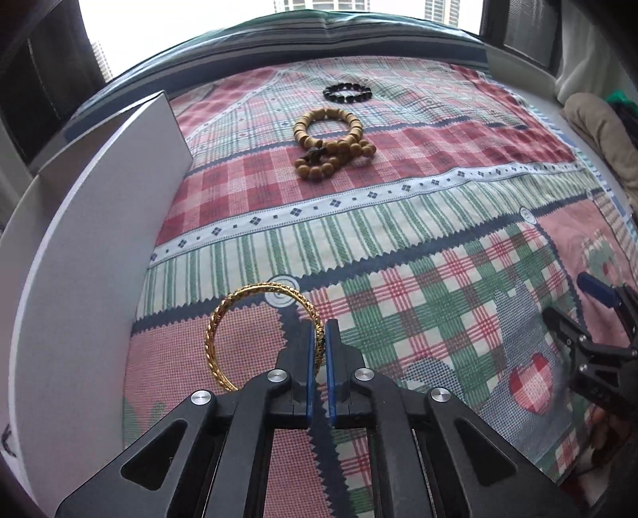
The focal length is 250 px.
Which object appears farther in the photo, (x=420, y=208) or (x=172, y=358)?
(x=420, y=208)

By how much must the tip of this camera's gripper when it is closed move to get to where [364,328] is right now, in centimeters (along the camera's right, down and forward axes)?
(2.9, 0.5, 1.4)

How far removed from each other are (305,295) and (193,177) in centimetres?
18.4

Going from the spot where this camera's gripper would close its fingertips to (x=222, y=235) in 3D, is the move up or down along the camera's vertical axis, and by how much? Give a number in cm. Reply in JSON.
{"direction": "up", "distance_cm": 5.7}

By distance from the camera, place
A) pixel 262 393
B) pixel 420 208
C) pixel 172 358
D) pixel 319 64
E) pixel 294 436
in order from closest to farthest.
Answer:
pixel 262 393
pixel 294 436
pixel 172 358
pixel 420 208
pixel 319 64

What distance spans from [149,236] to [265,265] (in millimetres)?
117

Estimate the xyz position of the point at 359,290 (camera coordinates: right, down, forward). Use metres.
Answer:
(0.027, 0.017, 0.157)

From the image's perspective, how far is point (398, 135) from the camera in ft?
0.804

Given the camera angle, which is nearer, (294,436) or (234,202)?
(294,436)

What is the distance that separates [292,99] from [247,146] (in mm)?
138

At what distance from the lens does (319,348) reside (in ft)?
0.394

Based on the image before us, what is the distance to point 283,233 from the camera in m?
0.184

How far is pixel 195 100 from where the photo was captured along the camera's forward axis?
0.361 meters

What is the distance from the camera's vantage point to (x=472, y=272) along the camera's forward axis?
155 millimetres

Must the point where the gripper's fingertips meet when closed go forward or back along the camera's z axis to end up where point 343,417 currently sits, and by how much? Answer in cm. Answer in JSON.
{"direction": "back", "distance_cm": 6.7}

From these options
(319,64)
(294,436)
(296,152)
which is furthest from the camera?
(319,64)

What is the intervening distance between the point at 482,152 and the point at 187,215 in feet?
1.098

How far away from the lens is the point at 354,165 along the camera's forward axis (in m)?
0.219

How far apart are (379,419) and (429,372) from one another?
89mm

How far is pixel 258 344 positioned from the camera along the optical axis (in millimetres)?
144

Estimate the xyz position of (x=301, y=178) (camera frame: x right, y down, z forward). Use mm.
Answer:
(-14, -77, 214)

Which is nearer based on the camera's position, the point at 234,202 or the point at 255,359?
the point at 255,359

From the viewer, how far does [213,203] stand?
0.670ft

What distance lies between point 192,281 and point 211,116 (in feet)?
0.964

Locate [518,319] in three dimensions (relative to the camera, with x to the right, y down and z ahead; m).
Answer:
(0.147, 0.041, 0.131)

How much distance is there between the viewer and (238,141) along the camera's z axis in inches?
10.09

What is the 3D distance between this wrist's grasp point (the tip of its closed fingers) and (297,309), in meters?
0.026
